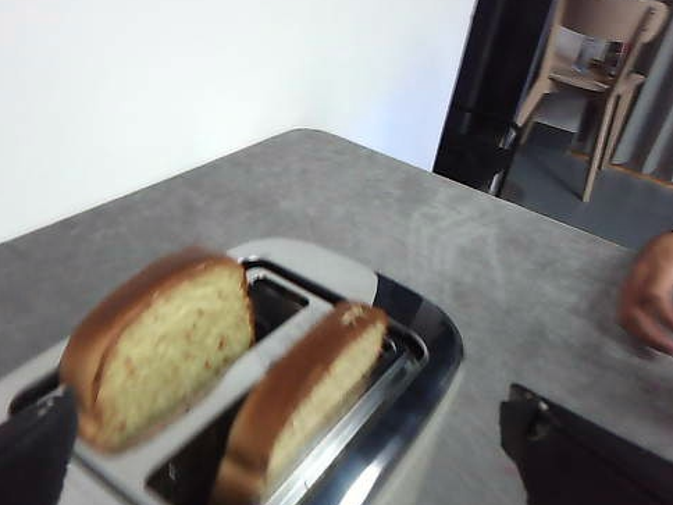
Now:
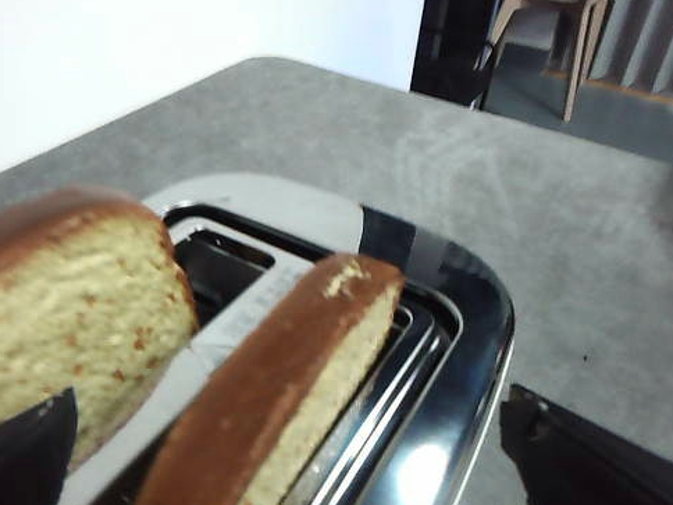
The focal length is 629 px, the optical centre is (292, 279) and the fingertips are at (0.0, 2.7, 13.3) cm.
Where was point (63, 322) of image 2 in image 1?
[186, 325]
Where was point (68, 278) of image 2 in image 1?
[193, 299]
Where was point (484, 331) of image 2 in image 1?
[441, 361]
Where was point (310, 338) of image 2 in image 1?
[331, 345]
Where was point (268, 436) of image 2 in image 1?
[306, 388]
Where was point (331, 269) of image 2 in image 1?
[345, 309]
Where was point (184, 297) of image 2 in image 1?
[249, 319]
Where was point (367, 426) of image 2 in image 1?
[358, 408]
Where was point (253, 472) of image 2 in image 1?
[298, 404]
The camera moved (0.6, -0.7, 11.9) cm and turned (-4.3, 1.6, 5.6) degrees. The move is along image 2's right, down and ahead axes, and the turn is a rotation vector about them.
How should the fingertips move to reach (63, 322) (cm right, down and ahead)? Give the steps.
Same point in image 1: (186, 325)
Lens distortion: small
Without the rotation = (186, 325) rotated by (4.3, -1.6, -5.6) degrees = (171, 289)
Parallax in x = 171 - 63 = 108 px
Pixels from centre = 171 - 292 = -121 px
Depth = (focal length × move right - pixels from centre × move ahead) / parallax = (629 × 0.6 - (-121) × 11.9) / 108 = (377.4 - (-1439.9)) / 108 = 1817.3 / 108 = 16.8 cm
Right of the camera = (x - centre x) × depth / focal length = (63 - 292) × 16.8 / 629 = -6.1 cm
Down from the camera = (y - centre y) × depth / focal length = (322 - 279) × 16.8 / 629 = 1.1 cm
Offset = (right, down, depth) - fingertips = (-6.1, 1.1, 16.8) - (0.0, 2.7, 13.3) = (-6.1, -1.6, 3.5) cm
Between the fingers? no
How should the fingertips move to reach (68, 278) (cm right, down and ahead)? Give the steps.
Same point in image 1: (193, 299)
Lens distortion: small
Without the rotation = (193, 299) rotated by (4.3, -1.6, -5.6) degrees = (175, 262)
Parallax in x = 175 - 68 = 107 px
Pixels from centre = 175 - 292 = -117 px
Depth = (focal length × move right - pixels from centre × move ahead) / parallax = (629 × 0.6 - (-117) × 11.9) / 107 = (377.4 - (-1392.3)) / 107 = 1769.7 / 107 = 16.5 cm
Right of the camera = (x - centre x) × depth / focal length = (68 - 292) × 16.5 / 629 = -5.9 cm
Down from the camera = (y - centre y) × depth / focal length = (278 - 279) × 16.5 / 629 = 0.0 cm
Offset = (right, down, depth) - fingertips = (-5.9, 0.0, 16.5) - (0.0, 2.7, 13.3) = (-5.9, -2.7, 3.2) cm
Between the fingers? no
